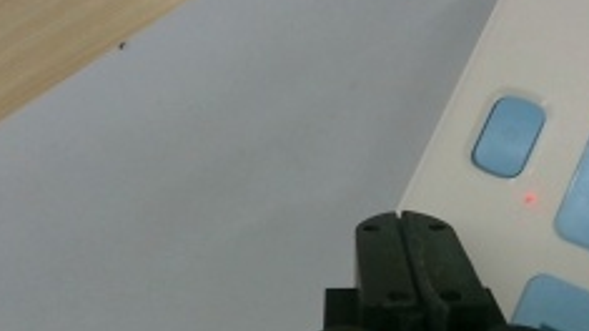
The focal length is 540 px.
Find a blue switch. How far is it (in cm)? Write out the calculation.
Position in the image: (510, 136)
Endpoints: (491, 171), (526, 101)
Apparent size = sqrt((526 - 491)**2 + (171 - 101)**2) = 78 px
Real size ~ 1.8 cm
Distance from the camera = focal length * real size / apparent size = 540 * 1.8 / 78 = 12.5 cm
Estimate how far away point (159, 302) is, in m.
0.159
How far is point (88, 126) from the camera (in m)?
0.182
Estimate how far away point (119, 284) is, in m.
0.163
